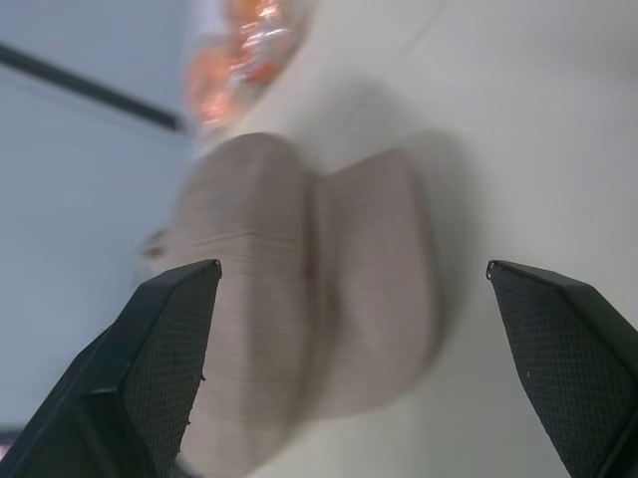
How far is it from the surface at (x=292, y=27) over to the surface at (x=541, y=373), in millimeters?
437 mm
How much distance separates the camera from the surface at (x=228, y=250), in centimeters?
19.6 cm
